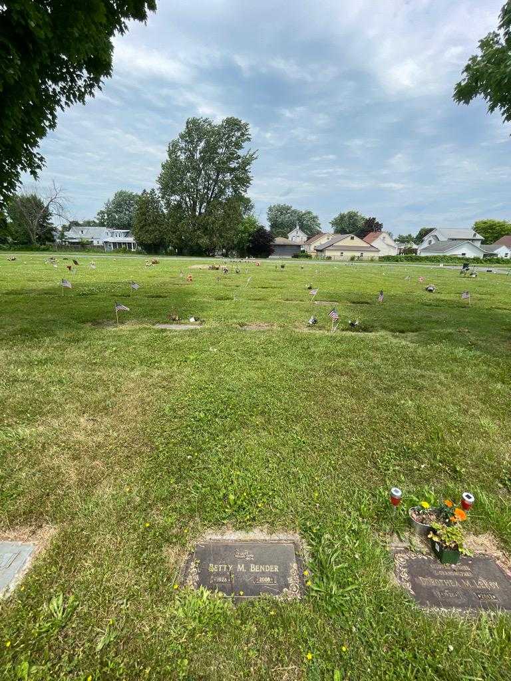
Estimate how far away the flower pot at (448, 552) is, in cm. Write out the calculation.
Edges: (431, 545), (461, 555)
True span ≈ 23.7 cm
Span in the image = √((461 − 431)² + (555 − 545)²) = 32 px
Focal length ≈ 300 px
Distance = focal length × true span / span in the image = 300 × 23.7 / 32 = 222.2 cm
